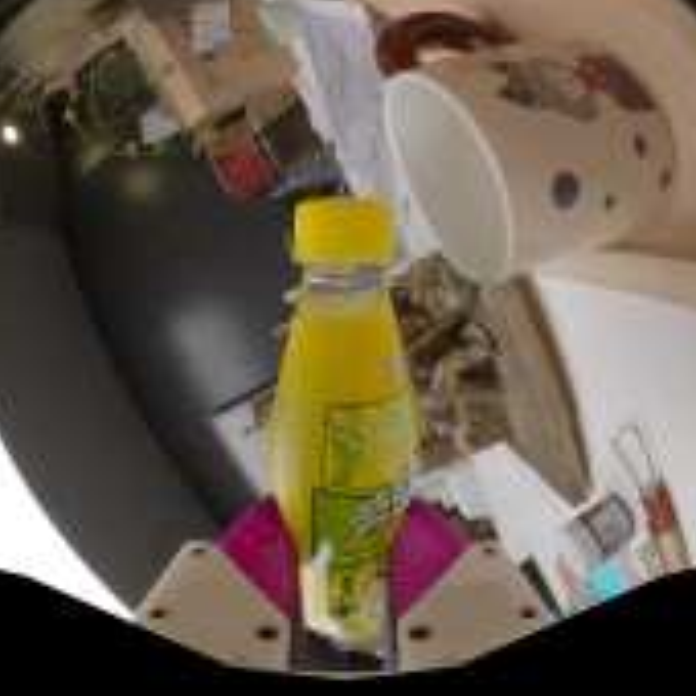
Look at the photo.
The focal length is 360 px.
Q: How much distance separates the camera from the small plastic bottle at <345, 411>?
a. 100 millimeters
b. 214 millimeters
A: a
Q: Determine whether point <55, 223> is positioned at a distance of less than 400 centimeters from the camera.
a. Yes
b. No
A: a
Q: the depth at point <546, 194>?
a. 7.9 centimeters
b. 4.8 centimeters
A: a
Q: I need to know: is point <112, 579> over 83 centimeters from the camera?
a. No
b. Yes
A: b
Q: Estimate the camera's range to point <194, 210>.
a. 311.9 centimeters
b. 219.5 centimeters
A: b
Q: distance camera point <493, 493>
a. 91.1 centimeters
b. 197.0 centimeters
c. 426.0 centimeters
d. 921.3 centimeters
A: a
